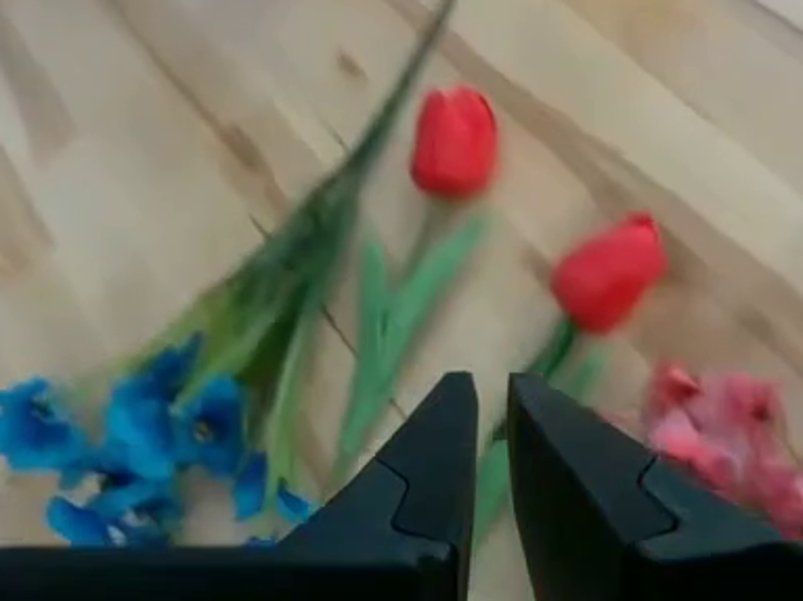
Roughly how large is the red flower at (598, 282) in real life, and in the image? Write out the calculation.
Actual size ≈ 4.3 cm
Endpoints: (568, 314), (655, 226)
Size in the image = √((655 - 568)² + (314 - 226)²) = 124 px
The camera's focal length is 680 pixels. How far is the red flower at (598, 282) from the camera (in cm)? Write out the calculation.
Depth = focal length · actual size / size in the image = 680 · 4.3 / 124 = 23.6 cm
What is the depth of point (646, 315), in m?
0.264
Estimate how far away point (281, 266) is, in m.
0.289
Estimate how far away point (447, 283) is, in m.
0.286
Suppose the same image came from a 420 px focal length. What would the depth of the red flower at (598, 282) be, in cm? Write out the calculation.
Depth = focal length · actual size / size in the image = 420 · 4.3 / 124 = 14.6 cm
